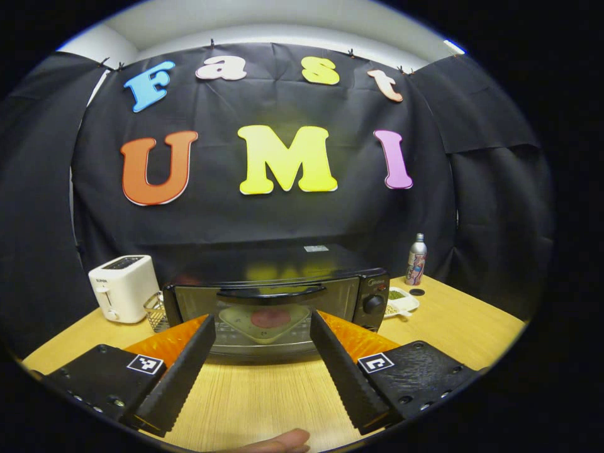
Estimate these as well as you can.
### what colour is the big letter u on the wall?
orange-red

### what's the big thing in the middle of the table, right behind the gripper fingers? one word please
oven

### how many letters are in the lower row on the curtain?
three letters

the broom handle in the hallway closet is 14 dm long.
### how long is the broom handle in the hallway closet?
the broom handle is 14 dm long.

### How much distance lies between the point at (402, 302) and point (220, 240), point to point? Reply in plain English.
Measured point to point, the point at (402, 302) and point (220, 240) are 619 mm apart.

